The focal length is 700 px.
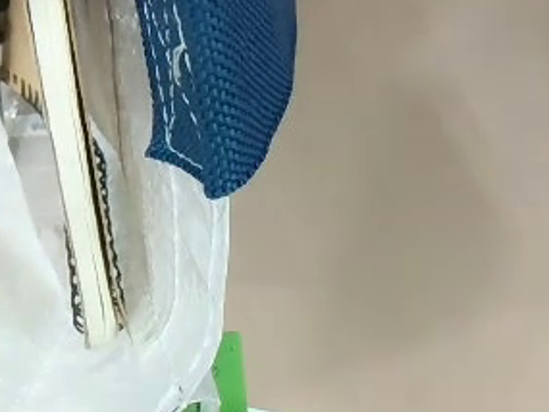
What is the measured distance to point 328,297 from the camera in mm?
367

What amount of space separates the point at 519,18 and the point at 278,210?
0.151m

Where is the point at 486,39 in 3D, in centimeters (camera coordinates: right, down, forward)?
(9.9, -7.8, 30.9)

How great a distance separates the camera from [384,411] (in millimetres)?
395

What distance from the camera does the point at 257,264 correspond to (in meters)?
0.363

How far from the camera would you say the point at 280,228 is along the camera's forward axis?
35.4cm

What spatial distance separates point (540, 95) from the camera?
31.7 cm

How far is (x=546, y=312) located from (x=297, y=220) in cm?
14.8

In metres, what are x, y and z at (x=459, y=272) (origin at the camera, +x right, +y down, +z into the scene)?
(0.097, 0.034, 0.357)

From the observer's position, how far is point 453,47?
0.312m

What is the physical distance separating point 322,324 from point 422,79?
0.466ft

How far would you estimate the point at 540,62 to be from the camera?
0.311m

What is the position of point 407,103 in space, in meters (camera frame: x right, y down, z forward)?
(0.063, -0.049, 0.324)

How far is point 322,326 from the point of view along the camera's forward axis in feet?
1.230

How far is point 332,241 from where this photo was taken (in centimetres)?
35.4
